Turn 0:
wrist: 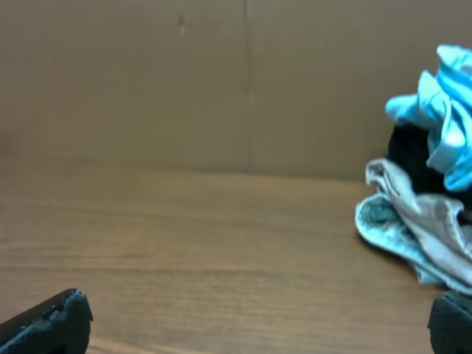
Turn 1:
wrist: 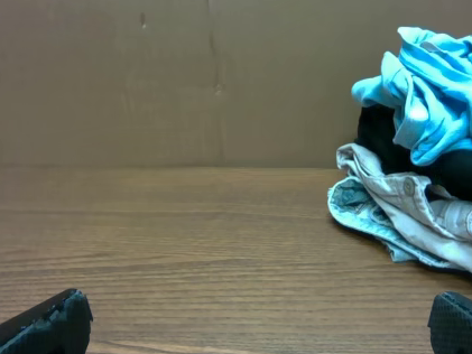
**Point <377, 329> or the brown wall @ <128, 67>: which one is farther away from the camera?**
brown wall @ <128, 67>

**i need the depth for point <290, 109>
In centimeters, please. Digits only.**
59.0

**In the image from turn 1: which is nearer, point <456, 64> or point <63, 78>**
point <456, 64>

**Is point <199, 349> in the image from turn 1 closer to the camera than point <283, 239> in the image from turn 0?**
Yep.

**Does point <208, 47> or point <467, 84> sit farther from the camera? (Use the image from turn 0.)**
point <208, 47>

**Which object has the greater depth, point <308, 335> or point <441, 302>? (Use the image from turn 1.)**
point <308, 335>

